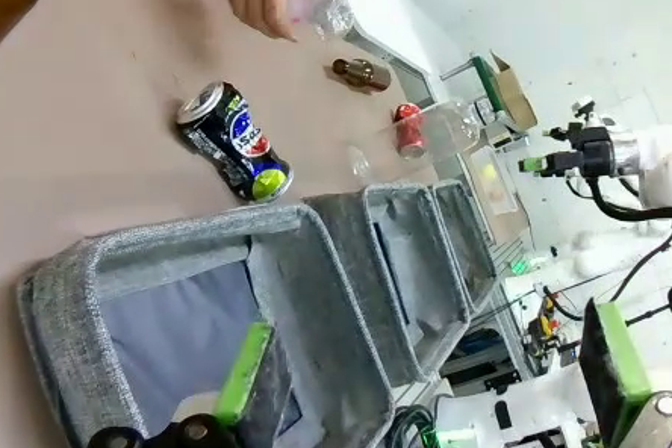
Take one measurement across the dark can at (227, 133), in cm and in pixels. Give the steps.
True size ≈ 13.0 cm
Endpoints: (193, 99), (284, 190)
Size in the image = √((284 − 193)² + (190 − 99)²) = 129 px
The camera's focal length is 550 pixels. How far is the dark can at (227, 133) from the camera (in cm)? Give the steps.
Depth = focal length × true size ÷ size in the image = 550 × 13.0 ÷ 129 = 55.4 cm
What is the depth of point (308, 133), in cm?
76.5
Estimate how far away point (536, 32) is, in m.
3.609
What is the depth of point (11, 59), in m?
0.361
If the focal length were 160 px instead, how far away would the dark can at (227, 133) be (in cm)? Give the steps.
Depth = focal length × true size ÷ size in the image = 160 × 13.0 ÷ 129 = 16.1 cm
